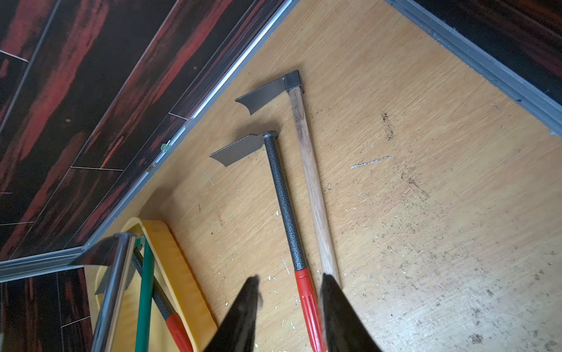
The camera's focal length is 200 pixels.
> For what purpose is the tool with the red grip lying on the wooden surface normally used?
It is normally used for loosening soil and removing weeds.
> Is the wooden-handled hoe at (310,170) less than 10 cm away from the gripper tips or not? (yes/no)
no
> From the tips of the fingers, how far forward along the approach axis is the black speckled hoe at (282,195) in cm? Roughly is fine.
23
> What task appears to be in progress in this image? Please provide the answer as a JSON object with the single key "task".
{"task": "picking up or sorting hand tools"}
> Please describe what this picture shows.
The picture shows two hand tools with angled metal blades lying on a light wooden surface, beside a yellow container holding more long-handled items, with dark gripper fingers visible at the bottom edge.
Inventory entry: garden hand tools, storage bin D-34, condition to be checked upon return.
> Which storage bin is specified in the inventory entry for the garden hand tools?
The inventory entry specifies storage bin D-34.
